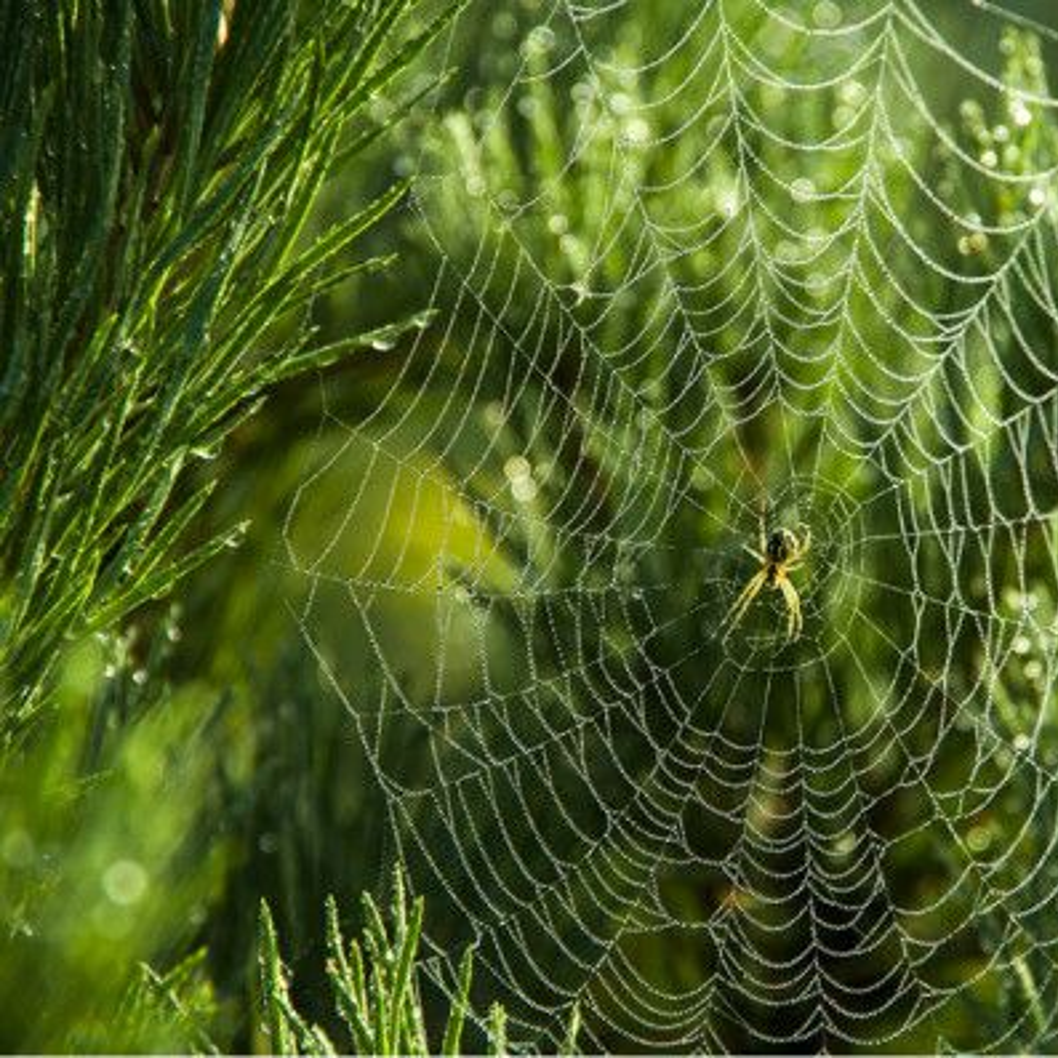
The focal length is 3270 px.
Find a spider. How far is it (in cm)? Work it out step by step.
Pixel: (774, 574)
Endpoints: (731, 630), (790, 529)
Apparent size = √((790 − 731)² + (630 − 529)²) = 117 px
Real size ≈ 2.1 cm
Depth = focal length × real size ÷ apparent size = 3270 × 2.1 ÷ 117 = 58.7 cm
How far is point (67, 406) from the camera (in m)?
0.33
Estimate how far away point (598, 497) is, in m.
0.50
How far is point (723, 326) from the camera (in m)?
0.51
